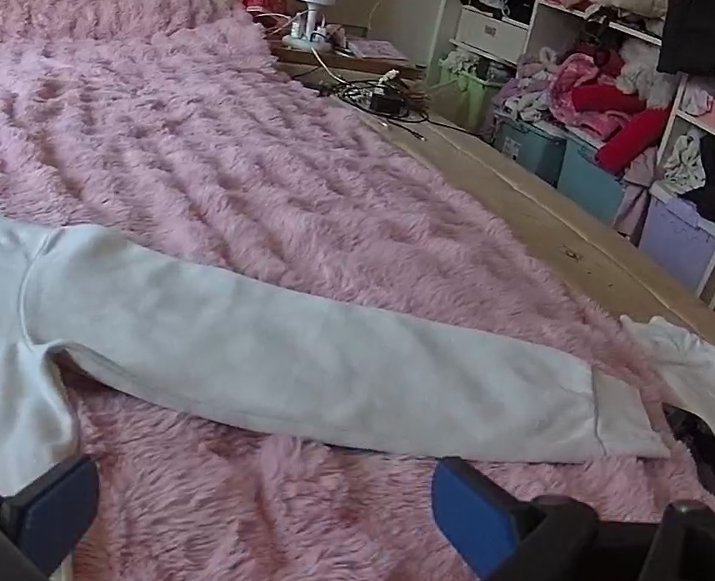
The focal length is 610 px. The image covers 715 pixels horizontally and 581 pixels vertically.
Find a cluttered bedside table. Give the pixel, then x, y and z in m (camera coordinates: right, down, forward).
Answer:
[325,37], at (-0.072, -0.692, 1.622)

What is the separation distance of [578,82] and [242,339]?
210.0 centimetres

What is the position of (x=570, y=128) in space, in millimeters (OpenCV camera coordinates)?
(786, -585, 2141)

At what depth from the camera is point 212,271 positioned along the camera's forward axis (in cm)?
52.3

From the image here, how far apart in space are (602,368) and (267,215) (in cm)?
36.7

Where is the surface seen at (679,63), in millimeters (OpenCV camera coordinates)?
(1003, -686, 1642)

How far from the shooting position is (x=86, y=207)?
584 millimetres

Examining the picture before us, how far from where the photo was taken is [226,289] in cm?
50.8

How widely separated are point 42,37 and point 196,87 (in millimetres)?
648

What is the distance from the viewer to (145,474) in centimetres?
33.2

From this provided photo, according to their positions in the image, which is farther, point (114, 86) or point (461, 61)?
point (461, 61)

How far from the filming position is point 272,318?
48.3cm

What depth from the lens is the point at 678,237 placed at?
5.876 ft

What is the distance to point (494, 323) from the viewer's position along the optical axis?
53.2 cm

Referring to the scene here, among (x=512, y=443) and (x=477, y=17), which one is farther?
(x=477, y=17)

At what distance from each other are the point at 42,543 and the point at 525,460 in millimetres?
348

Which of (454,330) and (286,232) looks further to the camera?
(286,232)

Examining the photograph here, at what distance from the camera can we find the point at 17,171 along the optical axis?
623mm
